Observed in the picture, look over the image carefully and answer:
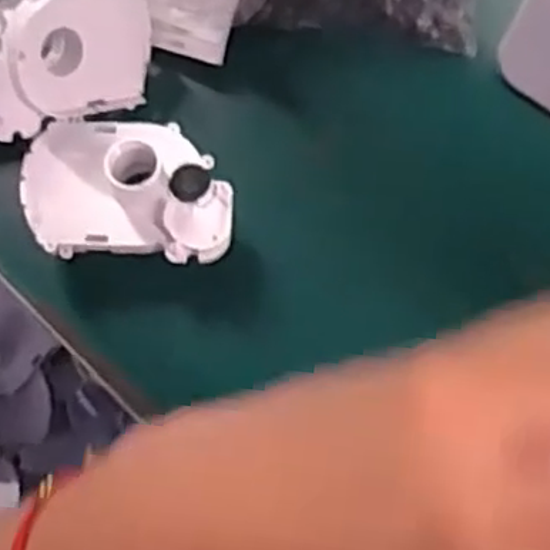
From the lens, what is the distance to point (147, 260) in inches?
17.96

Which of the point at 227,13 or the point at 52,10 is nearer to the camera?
the point at 52,10

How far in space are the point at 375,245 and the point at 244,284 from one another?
0.08 metres

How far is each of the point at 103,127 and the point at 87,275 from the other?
7.6cm

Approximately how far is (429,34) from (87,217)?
0.21 meters

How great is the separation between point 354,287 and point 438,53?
0.460ft

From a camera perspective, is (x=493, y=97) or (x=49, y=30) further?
(x=493, y=97)

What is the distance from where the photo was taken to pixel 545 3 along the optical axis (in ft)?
1.46

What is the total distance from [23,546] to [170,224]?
0.696ft

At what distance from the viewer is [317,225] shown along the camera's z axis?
47.8 cm

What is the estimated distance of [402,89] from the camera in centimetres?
49.4

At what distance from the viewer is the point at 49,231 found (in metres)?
0.44

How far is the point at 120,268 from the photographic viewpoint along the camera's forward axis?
455mm

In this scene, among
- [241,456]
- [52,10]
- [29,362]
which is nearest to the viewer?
[241,456]

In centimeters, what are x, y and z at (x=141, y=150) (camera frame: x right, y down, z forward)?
(-6.4, -6.0, 43.1)

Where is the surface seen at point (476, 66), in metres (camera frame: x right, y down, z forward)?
(0.113, -0.117, 0.499)

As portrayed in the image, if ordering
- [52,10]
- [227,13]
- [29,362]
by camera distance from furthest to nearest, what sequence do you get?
[29,362], [227,13], [52,10]

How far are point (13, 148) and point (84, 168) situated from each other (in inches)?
1.49

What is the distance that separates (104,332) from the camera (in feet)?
1.52

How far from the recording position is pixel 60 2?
429 millimetres

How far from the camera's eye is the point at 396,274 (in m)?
0.49

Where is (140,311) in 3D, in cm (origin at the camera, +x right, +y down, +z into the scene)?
(-7.0, 1.9, 46.2)

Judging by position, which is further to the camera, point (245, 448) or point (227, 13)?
point (227, 13)
